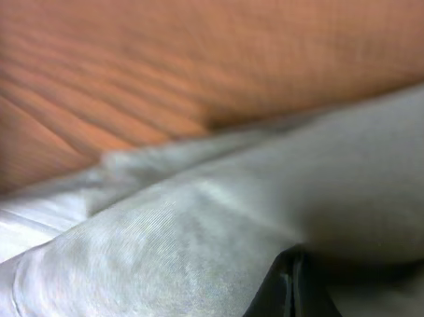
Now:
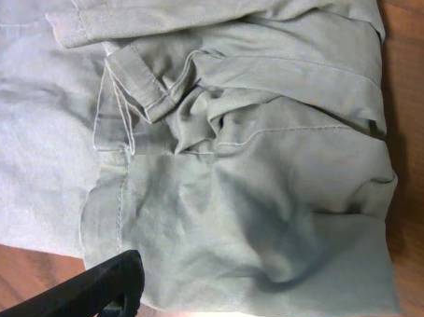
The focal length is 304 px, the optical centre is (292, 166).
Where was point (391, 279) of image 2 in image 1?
out of view
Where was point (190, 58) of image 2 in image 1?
out of view
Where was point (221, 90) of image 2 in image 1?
out of view
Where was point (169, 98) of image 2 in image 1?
out of view
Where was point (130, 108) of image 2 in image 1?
out of view
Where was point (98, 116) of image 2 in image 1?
out of view
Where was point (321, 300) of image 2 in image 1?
out of view
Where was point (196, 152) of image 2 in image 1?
out of view
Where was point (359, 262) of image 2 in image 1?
out of view
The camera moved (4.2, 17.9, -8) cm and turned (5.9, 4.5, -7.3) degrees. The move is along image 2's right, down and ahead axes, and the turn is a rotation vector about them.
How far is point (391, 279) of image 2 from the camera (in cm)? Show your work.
In image 1: out of view, so can't triangulate
Depth by eye ≈ 14.5 cm
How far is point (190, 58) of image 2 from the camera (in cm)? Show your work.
In image 1: out of view, so can't triangulate
Depth by eye ≈ 19.7 cm
